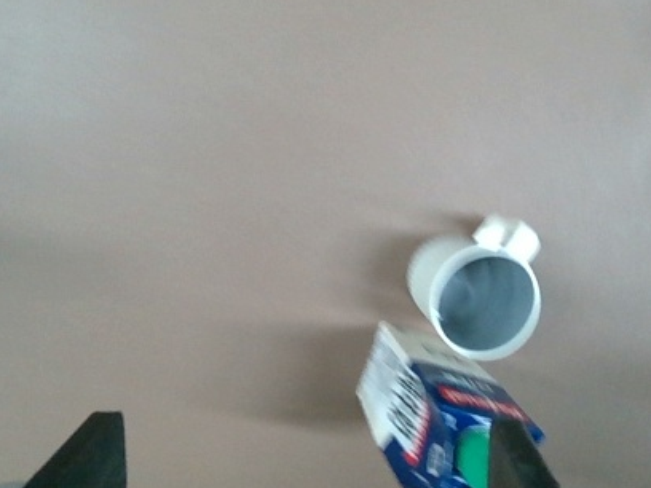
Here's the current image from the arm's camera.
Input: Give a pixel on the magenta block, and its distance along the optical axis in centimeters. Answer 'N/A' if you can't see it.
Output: N/A
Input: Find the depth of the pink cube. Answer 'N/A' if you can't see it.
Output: N/A
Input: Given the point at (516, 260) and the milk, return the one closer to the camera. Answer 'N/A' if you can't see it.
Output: the milk
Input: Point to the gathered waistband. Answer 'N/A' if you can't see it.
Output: N/A
